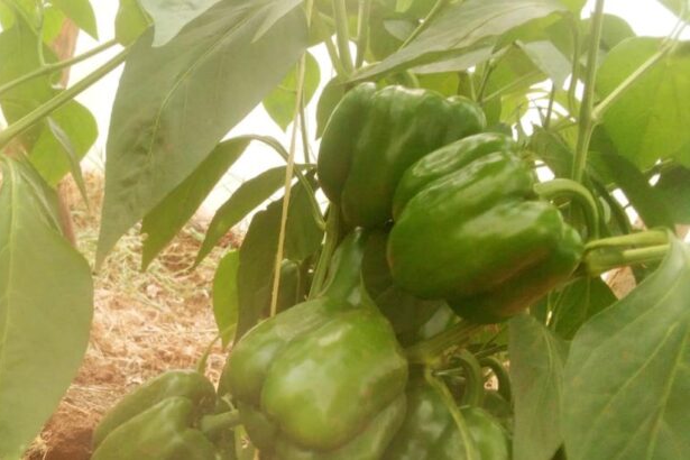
Estimate the distance between the camera and the pepper stem at pixel column 625, row 250. Give it in meters. Number only. Answer: 0.606
Let me know the depth of the spot at column 434, row 180. Give it in meters. Number only. Answer: 0.600
depth from camera for the green bell pepper at pixel column 479, row 232
Give it in meters. Number only. Answer: 0.583
Please tell me the depth of the spot at column 201, row 81 as seen from the camera. Give it in meters. Number only. Answer: 0.611
1.4 m — is the spot at column 343, row 127 closer than that to the camera? Write 1 for yes and 0 for no. Answer: 1
Distance from the green bell pepper at pixel column 479, row 232 to the pepper stem at pixel column 625, row 250? Give it in meters. Number only. Answer: 0.078
